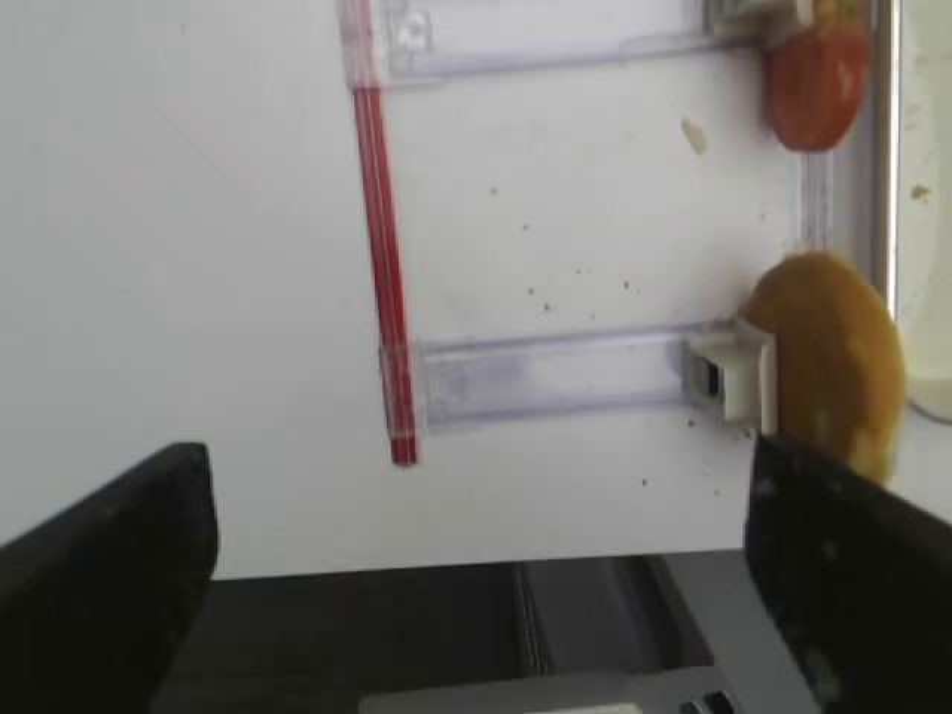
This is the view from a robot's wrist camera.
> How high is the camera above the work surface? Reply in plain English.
The camera is at 287 millimeters.
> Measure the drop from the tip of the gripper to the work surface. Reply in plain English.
I'd estimate 174 millimeters.
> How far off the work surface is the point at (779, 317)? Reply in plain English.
Its height is 46 millimeters.
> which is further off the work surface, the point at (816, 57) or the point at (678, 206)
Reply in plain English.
The point at (816, 57) is higher.
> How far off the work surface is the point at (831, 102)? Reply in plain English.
It's 53 millimeters up.
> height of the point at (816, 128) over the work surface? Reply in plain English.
It's 46 millimeters up.
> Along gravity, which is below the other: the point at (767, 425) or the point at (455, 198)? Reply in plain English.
The point at (455, 198) is lower.
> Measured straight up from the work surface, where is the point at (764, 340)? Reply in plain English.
It's 44 millimeters up.
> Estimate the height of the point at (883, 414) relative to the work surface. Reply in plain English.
It's 91 millimeters up.
